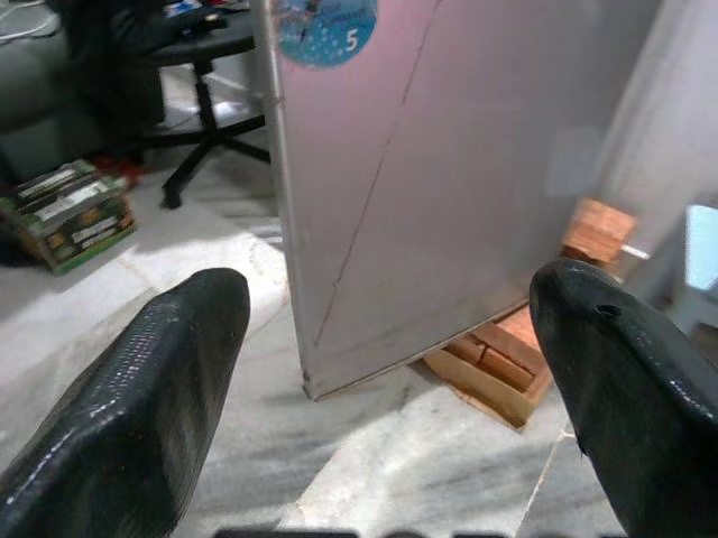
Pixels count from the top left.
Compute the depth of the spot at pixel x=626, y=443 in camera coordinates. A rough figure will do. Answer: 7 cm from the camera.
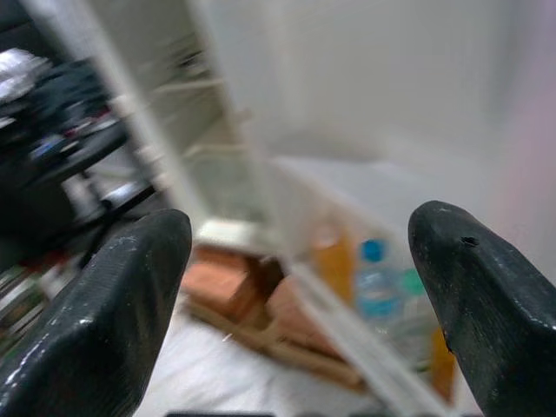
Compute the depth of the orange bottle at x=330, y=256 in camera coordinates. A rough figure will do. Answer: 51 cm from the camera.
